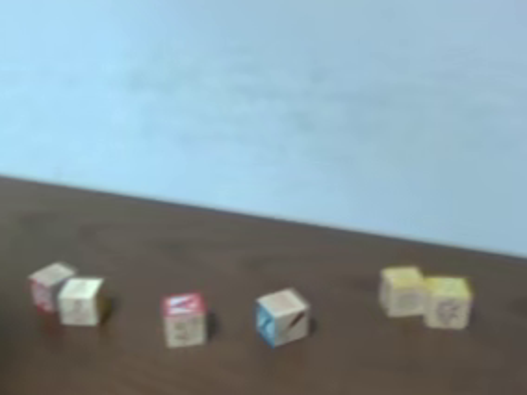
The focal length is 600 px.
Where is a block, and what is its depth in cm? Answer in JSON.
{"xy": [282, 310], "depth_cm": 46.3}
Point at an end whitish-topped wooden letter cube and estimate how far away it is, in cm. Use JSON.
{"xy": [448, 314], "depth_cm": 47.1}
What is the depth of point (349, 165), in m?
0.59
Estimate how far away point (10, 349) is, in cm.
47.7
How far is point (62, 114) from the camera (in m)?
0.73
